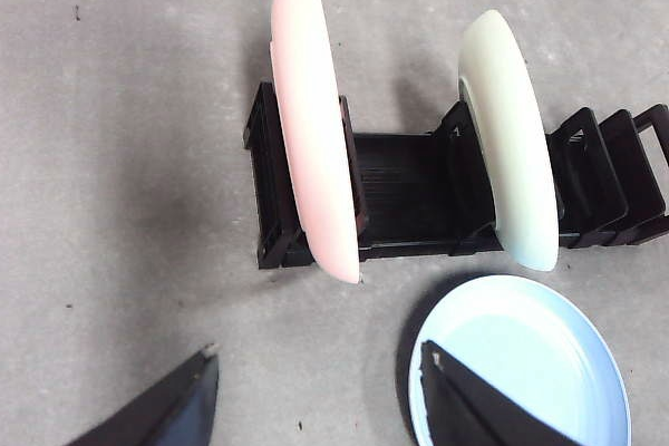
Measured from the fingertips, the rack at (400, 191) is 345 millimeters away.
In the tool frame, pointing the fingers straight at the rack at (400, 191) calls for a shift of 71 millimeters right and 49 millimeters down.
